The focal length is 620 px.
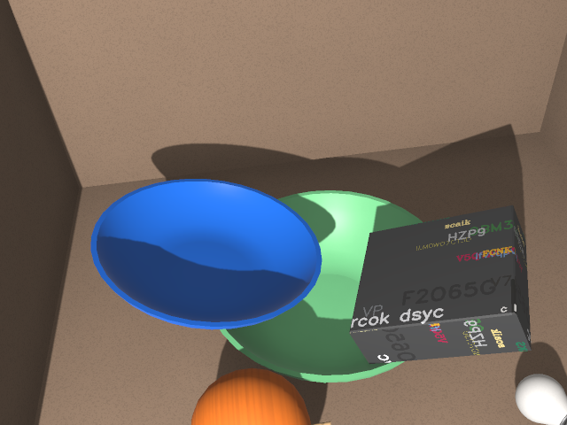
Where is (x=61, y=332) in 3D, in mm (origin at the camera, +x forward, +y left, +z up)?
(404, 145, -78)

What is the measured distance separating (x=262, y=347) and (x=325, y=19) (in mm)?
230

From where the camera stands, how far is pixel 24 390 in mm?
349

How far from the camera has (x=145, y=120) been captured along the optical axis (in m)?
0.475

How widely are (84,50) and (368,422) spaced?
30.7cm

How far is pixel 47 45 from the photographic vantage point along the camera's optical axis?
16.71 inches

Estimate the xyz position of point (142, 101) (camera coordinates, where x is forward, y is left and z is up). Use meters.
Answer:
(0.463, 0.106, 0.083)

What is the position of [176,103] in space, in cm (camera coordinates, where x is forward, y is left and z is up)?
(46.7, 8.1, 8.3)

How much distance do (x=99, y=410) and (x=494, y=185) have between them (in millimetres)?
327

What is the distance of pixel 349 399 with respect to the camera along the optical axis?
35.6 centimetres

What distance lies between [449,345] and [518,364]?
0.089m

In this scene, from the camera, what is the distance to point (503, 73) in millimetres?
484

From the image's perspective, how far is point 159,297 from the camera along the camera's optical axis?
34.1cm

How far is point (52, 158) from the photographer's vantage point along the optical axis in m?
0.451

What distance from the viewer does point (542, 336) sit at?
1.244 feet

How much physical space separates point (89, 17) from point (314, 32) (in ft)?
0.506

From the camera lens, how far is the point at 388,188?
48.7cm

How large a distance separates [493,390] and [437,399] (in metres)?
0.033
